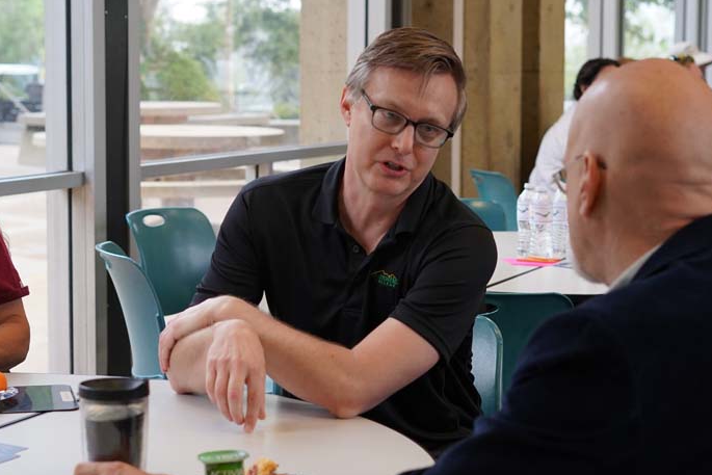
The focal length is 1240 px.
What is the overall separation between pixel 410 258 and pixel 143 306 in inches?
47.8

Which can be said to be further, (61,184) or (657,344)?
(61,184)

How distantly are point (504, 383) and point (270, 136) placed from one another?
320cm

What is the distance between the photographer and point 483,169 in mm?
7082

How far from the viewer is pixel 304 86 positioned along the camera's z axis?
628 centimetres

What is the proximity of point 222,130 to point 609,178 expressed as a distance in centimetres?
422

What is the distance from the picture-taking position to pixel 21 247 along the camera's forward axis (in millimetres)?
4531

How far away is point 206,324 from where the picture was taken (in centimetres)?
219

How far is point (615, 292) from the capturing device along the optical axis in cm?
136

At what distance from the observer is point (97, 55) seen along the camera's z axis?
448 centimetres

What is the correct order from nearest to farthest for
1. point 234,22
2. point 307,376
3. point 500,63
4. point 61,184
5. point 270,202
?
point 307,376
point 270,202
point 61,184
point 234,22
point 500,63

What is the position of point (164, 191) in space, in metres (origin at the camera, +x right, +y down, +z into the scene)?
(-0.79, -0.19, 5.07)

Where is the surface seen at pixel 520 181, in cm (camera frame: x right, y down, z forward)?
(102, -35, 777)

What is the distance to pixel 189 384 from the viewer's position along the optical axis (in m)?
2.23

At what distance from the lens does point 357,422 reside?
2109 millimetres

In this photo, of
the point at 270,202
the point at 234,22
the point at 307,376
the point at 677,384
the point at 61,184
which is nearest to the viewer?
the point at 677,384

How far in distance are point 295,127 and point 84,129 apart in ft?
5.93

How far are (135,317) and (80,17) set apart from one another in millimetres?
1547

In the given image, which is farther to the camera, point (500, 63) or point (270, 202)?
point (500, 63)

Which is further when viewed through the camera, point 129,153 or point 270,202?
point 129,153

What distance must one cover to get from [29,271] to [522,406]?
352cm

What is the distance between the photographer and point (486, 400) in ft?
8.82

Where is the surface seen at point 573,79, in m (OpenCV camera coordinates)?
(1.62, -1.18, 9.36)
